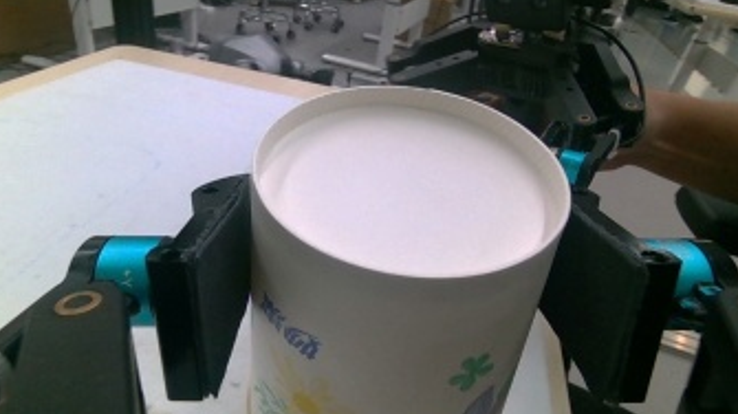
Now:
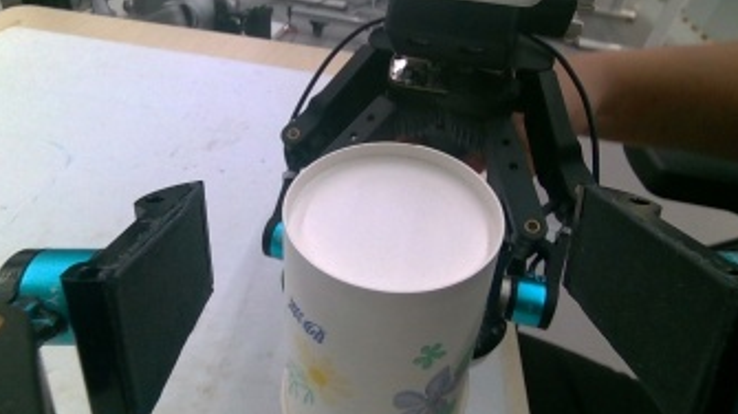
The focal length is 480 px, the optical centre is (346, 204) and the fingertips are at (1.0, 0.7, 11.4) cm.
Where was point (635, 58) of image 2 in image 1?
[697, 101]
